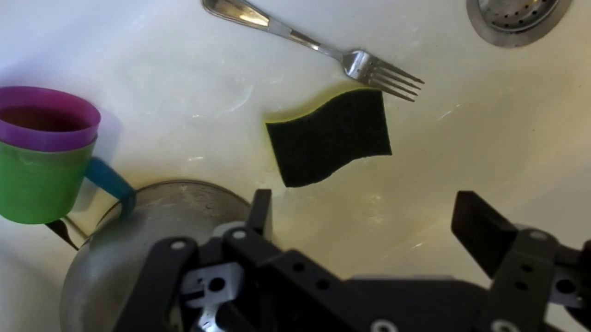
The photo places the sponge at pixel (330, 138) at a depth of 34.6 cm.
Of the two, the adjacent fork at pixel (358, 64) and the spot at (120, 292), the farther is the adjacent fork at pixel (358, 64).
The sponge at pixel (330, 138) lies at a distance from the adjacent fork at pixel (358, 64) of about 7.7 cm.
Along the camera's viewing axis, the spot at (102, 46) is 29.7 cm out.
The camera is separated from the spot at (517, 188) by 39.6 cm.
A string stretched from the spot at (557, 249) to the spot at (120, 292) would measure 27.0 cm.
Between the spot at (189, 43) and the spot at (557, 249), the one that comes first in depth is the spot at (557, 249).
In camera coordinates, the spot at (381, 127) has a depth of 34.9 cm.
